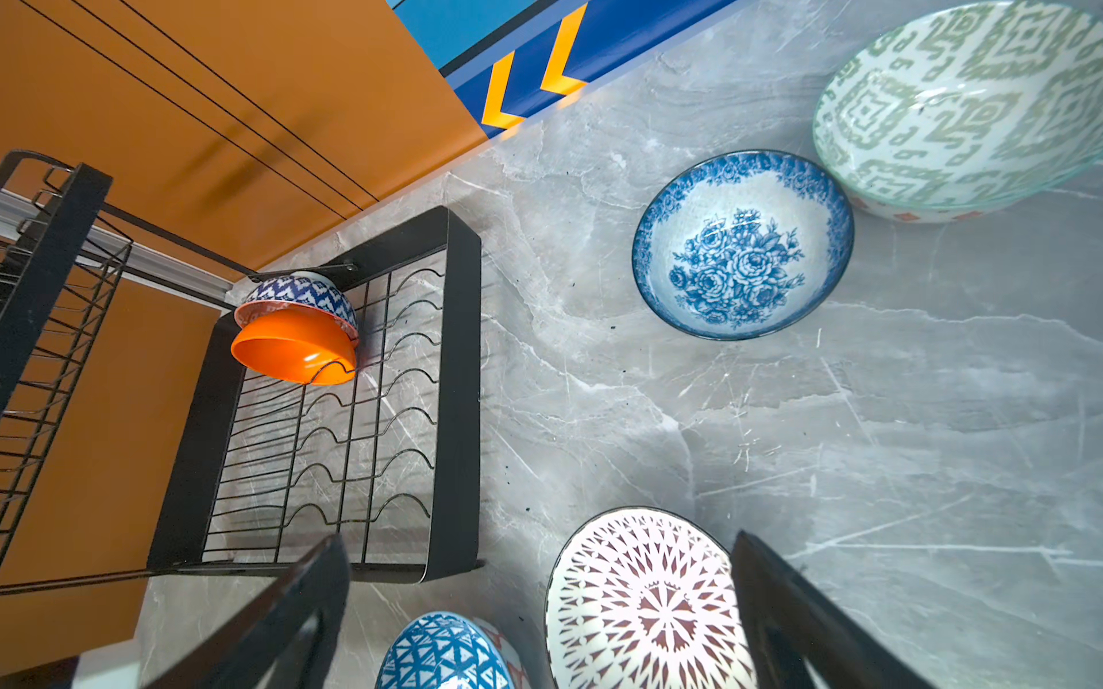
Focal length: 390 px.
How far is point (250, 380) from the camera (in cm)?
56.5
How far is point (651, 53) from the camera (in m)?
0.39
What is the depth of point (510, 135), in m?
0.47
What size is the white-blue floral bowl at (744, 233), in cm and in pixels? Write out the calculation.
Actual span ≈ 11.1 cm
Edge pixels: (714, 158), (772, 331)
Span in the image = √((772 − 714)² + (331 − 158)²) = 182 px
